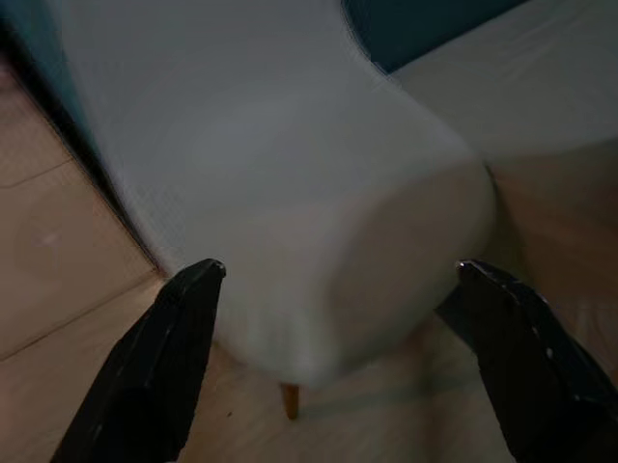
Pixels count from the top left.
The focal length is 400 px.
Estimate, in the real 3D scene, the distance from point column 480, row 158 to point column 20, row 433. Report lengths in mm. 964
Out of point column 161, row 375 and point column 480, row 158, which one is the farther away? point column 480, row 158
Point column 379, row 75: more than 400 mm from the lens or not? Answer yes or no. Yes.
